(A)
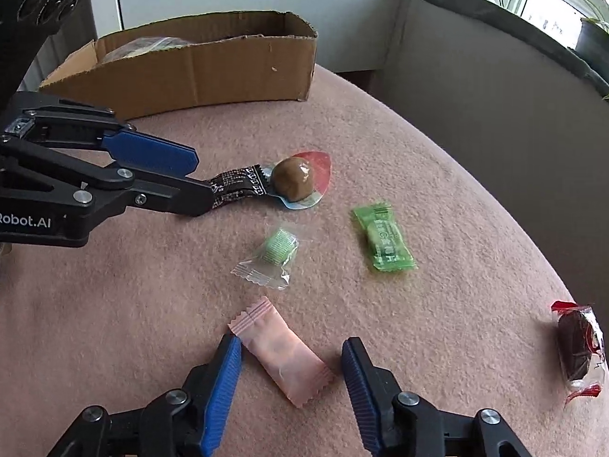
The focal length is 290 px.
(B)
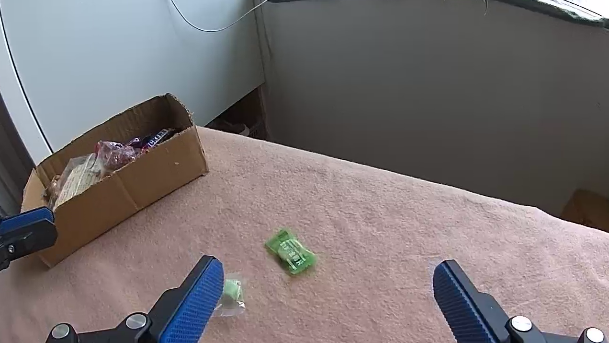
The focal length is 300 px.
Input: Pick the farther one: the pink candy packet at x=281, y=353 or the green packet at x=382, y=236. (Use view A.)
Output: The green packet
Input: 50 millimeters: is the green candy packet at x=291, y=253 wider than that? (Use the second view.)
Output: No
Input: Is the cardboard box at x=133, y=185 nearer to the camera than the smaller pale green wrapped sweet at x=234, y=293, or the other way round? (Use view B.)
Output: The smaller pale green wrapped sweet
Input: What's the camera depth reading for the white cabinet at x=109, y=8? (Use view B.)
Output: 354 millimeters
